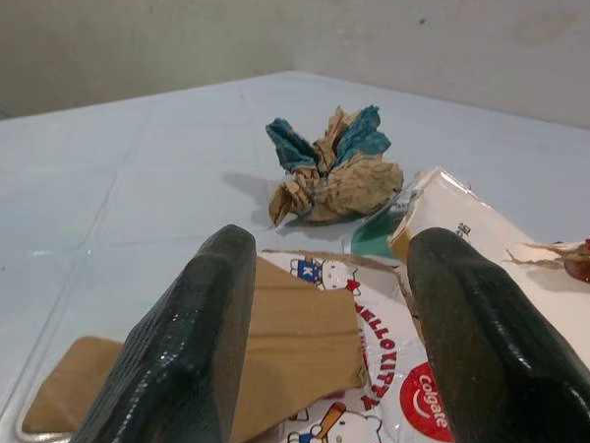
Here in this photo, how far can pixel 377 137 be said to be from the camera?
300 millimetres

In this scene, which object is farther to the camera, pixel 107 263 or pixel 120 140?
pixel 120 140

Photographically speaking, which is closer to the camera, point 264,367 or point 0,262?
point 264,367

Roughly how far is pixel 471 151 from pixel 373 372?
37.0 centimetres

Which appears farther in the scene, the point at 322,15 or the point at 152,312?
the point at 322,15

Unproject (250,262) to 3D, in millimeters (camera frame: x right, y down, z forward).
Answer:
(-11, 10, 96)

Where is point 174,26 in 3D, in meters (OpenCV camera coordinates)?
(-0.274, -0.443, 0.895)

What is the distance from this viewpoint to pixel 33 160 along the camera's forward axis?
1.024ft

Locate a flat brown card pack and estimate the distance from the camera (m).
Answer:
[279, 355], 0.161 m

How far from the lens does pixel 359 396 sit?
0.489 feet

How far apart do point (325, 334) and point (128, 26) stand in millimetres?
1015

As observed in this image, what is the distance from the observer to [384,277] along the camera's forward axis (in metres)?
0.216

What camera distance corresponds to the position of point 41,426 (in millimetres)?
134

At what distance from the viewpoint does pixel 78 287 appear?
199 mm

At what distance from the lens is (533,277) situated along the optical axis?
0.753ft

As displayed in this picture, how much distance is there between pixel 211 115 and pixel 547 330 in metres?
0.447

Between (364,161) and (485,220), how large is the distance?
87 mm

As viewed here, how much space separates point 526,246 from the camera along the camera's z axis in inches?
9.74
